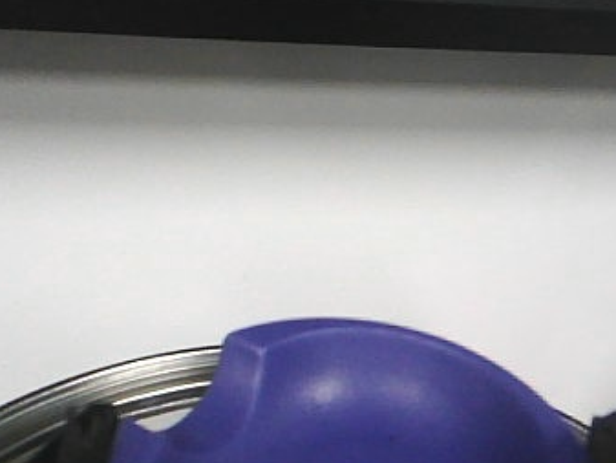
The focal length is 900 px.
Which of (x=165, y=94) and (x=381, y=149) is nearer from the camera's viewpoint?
(x=165, y=94)

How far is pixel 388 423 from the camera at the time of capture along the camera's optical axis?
126 millimetres

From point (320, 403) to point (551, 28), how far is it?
246 mm

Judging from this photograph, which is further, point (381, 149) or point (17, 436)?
point (381, 149)

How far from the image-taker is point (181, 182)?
1.251 feet

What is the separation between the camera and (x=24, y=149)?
362mm

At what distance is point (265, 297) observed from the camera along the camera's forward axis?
15.95 inches

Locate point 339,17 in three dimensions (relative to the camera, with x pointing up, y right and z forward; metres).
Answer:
(0.074, 0.011, 0.311)

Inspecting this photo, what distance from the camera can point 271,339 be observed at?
0.427ft

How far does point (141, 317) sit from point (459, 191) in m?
0.15

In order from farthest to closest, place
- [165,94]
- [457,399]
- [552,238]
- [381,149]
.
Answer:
[552,238] > [381,149] > [165,94] > [457,399]

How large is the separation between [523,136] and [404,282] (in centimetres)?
8.8

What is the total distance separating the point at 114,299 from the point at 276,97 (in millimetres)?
110

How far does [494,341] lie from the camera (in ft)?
1.44

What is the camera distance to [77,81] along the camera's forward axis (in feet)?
1.18

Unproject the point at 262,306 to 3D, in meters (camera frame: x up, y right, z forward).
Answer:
(-0.034, -0.020, 0.406)

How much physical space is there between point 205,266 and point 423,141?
11.1 cm

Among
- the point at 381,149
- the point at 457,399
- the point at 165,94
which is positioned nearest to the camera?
the point at 457,399

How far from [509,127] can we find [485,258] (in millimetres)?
64

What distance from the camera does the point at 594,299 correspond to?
0.45m

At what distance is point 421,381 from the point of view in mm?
129

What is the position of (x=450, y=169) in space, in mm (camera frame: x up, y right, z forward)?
(29, 65, 409)

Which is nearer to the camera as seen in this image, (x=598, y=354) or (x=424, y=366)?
(x=424, y=366)
